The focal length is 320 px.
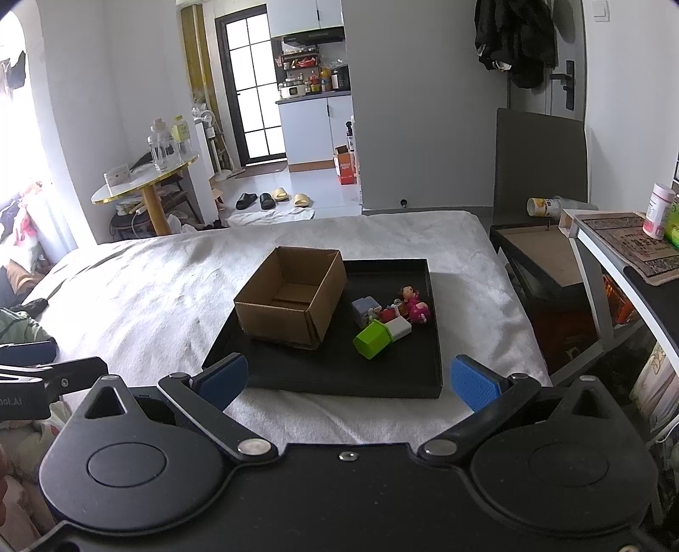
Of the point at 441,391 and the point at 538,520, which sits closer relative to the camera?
the point at 538,520

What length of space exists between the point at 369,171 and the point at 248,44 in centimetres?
244.4

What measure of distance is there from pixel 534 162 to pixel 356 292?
767mm

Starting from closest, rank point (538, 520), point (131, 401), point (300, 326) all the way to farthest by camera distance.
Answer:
1. point (538, 520)
2. point (131, 401)
3. point (300, 326)

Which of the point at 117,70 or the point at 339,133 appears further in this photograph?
the point at 339,133

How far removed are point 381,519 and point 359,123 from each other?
1.852m

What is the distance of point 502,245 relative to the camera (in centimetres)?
79.5

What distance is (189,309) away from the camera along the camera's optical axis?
70.6cm

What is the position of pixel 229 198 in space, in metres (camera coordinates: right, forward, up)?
(-1.055, 2.614, 0.749)

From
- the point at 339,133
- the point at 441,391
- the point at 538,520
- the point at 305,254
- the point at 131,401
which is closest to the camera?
the point at 538,520

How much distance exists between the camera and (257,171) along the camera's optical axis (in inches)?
125.95

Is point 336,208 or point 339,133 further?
point 339,133

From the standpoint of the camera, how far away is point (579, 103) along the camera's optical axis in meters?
0.797

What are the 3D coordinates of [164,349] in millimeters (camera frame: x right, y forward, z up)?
(-404, 599, -146)

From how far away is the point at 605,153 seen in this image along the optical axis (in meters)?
0.733

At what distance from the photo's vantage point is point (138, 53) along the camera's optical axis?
131.8 centimetres

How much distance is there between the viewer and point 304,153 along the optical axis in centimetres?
290.5

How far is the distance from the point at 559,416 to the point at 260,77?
3.752 meters

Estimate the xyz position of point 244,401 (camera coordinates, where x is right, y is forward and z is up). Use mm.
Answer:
(-176, 489, -200)

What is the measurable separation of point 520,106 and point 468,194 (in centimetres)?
66.6

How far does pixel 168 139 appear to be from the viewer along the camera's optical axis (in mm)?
1033

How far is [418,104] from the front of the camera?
5.022 feet

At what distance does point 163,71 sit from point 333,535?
2.308m
